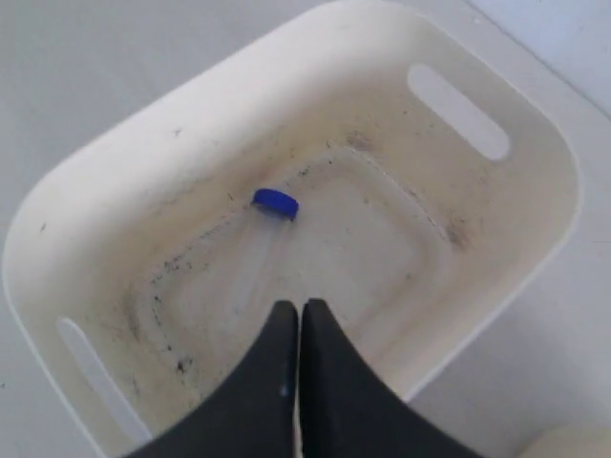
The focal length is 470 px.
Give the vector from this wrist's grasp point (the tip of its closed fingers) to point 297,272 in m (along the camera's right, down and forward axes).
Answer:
(-0.004, 0.014, 0.219)

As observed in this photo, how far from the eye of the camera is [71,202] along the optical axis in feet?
0.751

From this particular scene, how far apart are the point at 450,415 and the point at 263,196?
0.190 m

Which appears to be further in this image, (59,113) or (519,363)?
(59,113)

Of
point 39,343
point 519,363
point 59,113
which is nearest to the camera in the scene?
point 39,343

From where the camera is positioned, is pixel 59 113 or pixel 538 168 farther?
pixel 59 113

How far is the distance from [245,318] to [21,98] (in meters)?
0.266

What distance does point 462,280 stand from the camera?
334 millimetres

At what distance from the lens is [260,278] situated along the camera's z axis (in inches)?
13.24

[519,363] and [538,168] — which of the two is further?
[519,363]

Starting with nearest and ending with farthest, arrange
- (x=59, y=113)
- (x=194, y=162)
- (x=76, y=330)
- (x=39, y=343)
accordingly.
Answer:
1. (x=39, y=343)
2. (x=76, y=330)
3. (x=194, y=162)
4. (x=59, y=113)

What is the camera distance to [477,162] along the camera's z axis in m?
0.286

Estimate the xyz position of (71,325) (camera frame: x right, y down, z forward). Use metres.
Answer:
(-0.113, 0.056, 0.230)

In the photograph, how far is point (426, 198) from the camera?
14.06 inches

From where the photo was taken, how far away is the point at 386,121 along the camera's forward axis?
1.084ft

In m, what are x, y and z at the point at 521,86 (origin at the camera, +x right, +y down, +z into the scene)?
(0.187, -0.106, 0.409)

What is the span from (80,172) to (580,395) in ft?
1.090

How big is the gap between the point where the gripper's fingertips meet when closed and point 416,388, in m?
0.086

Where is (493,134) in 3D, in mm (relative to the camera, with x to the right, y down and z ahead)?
(105, -42, 263)

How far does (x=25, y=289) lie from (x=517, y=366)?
297 millimetres

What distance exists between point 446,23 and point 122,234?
1.115ft

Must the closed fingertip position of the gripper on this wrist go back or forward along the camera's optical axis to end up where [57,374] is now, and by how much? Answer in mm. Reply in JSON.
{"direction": "forward", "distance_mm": 66}

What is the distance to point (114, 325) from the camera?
0.962 feet

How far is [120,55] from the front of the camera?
1.357 ft

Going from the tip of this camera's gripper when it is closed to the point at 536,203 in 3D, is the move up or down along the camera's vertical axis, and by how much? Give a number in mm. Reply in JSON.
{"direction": "up", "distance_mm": 35}

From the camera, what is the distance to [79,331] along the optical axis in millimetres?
235

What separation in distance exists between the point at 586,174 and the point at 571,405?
0.178 m
